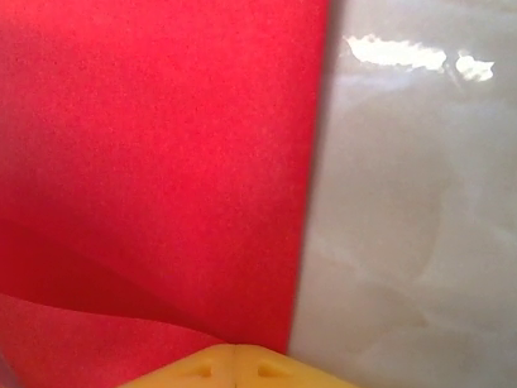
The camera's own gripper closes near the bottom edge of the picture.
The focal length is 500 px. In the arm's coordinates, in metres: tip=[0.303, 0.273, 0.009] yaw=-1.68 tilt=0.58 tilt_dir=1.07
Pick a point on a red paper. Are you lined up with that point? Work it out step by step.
Red paper: at (135, 18)
Where the gripper would land: (241, 367)
Gap right in the image ~ -0.019 m
Gap up in the image ~ 0.064 m
Image right, in the arm's axes = (cos(yaw), sin(yaw)) = (cos(-1.68), sin(-1.68)) = (-0.109, -0.994)
Image up, in the arm's axes = (-sin(yaw), cos(yaw)) = (0.994, -0.109)
Move = gap right * image right + gap up * image up = -0.019 * (-0.109, -0.994) + 0.064 * (0.994, -0.109) = (0.066, 0.012) m
Goal = tip + move = (0.303, 0.273) + (0.066, 0.012) = (0.369, 0.285) m
Length of the move = sqrt(0.066**2 + 0.012**2) = 0.067 m
Lined up (within 0.02 m)? 0.067 >= 0.02, so no
